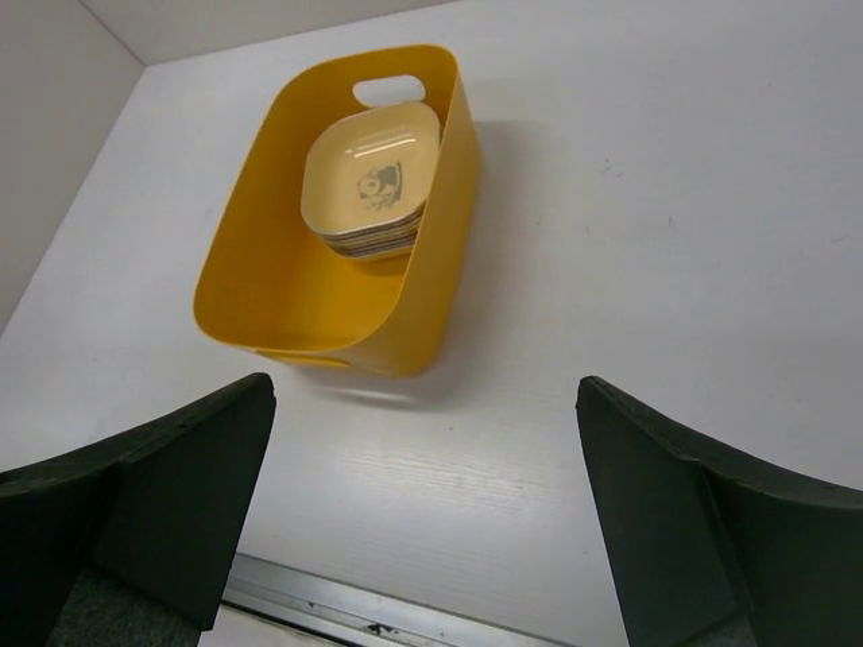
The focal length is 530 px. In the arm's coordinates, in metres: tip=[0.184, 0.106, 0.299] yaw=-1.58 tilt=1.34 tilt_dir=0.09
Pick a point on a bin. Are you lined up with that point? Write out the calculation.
Bin: at (300, 286)
Going straight down, the gripper lands at: (580, 505)
Offset right in the picture ≈ -0.267 m
Offset up in the picture ≈ 0.229 m
Picture right, in the arm's axes = (cos(yaw), sin(yaw)) = (cos(-1.58), sin(-1.58)) = (-0.009, -1.000)
Picture up, in the arm's axes = (-sin(yaw), cos(yaw)) = (1.000, -0.009)
Move = offset right · picture right + offset up · picture up = -0.267 · (-0.009, -1.000) + 0.229 · (1.000, -0.009) = (0.231, 0.265) m
Target = tip + move = (0.184, 0.106) + (0.231, 0.265) = (0.415, 0.371) m
Distance to move = √(0.231² + 0.265²) = 0.352 m
Lined up (within 0.02 m)? 0.352 ≥ 0.02, so no
